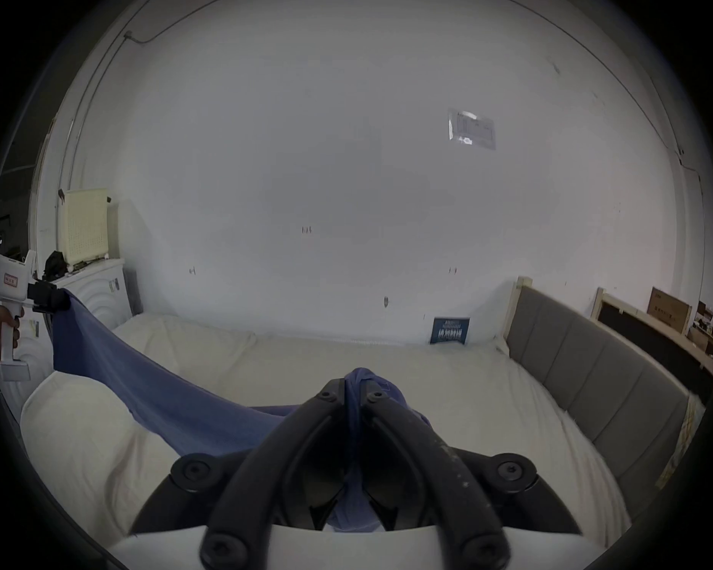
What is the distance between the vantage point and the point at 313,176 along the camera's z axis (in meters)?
0.78

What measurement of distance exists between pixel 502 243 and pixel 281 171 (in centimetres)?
99.0

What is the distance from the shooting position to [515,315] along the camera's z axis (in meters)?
0.77

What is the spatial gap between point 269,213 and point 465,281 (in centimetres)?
87.8

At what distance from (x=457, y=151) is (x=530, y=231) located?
49.7cm

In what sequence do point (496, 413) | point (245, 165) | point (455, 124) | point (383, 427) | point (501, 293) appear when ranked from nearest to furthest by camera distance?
point (383, 427) < point (496, 413) < point (455, 124) < point (245, 165) < point (501, 293)

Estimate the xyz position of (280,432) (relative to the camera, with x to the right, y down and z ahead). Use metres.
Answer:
(-0.026, 0.051, 0.060)

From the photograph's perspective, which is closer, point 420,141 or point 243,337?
point 420,141

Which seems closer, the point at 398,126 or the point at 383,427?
the point at 383,427

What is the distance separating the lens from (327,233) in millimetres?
834

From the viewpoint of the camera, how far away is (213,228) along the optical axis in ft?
2.79

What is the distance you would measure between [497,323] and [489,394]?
0.46m

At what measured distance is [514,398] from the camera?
1.629 ft

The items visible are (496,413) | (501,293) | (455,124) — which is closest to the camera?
(496,413)

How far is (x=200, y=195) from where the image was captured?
811 mm

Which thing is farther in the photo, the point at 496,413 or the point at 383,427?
the point at 496,413

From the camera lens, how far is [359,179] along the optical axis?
2.543 feet

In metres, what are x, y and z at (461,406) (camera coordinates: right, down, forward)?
(0.301, 0.350, 0.513)

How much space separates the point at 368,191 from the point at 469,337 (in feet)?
2.59

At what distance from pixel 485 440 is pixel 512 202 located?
3.006ft

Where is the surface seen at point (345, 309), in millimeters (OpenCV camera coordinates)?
(-47, 101, 908)

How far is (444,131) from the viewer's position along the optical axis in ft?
2.29

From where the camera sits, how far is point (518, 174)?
712mm
